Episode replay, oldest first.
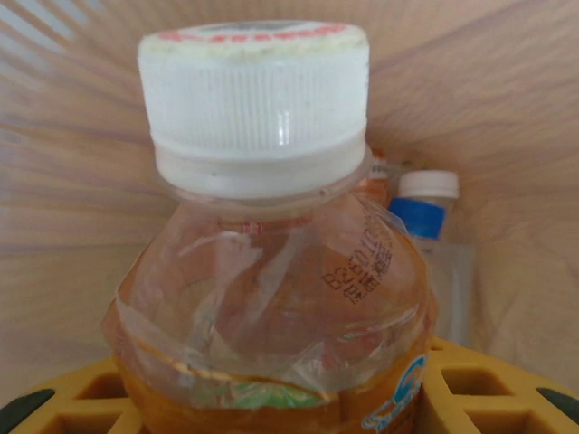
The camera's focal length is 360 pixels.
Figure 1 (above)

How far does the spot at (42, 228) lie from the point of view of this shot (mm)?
~262 mm.
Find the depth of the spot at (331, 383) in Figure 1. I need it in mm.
~52 mm.
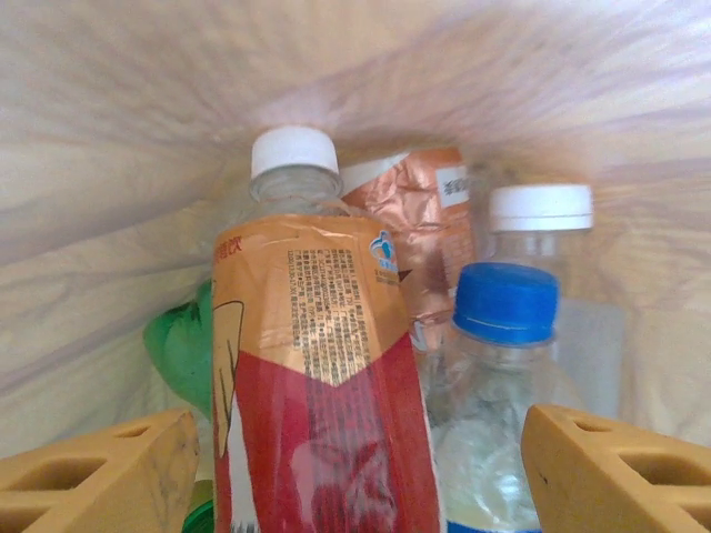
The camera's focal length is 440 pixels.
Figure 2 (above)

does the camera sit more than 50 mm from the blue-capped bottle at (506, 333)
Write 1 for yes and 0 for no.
1
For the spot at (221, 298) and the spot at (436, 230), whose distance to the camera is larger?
The spot at (436, 230).
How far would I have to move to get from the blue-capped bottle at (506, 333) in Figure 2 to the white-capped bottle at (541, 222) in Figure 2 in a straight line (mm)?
~55 mm.
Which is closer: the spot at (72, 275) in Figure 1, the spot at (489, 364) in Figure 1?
The spot at (489, 364) in Figure 1.
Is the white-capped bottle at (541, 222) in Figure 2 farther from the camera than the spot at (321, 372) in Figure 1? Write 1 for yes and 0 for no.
1
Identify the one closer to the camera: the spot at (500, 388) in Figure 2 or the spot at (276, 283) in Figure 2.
The spot at (276, 283) in Figure 2.
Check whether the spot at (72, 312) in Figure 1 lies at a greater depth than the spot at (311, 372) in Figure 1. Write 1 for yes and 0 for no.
1
